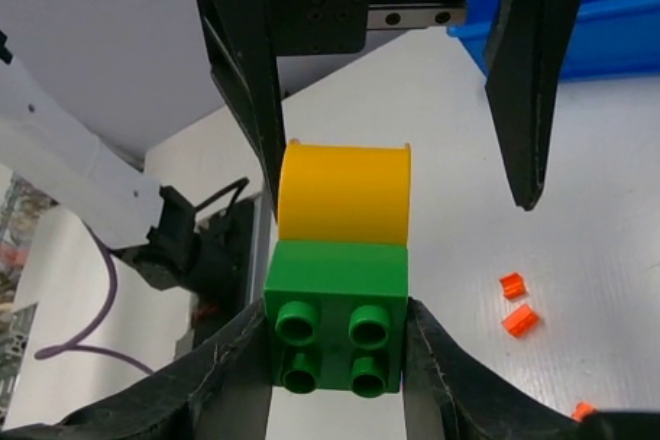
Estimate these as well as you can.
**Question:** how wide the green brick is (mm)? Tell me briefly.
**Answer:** Approximately 30 millimeters.

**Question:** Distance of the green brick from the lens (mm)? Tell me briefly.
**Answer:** 123 millimeters or so.

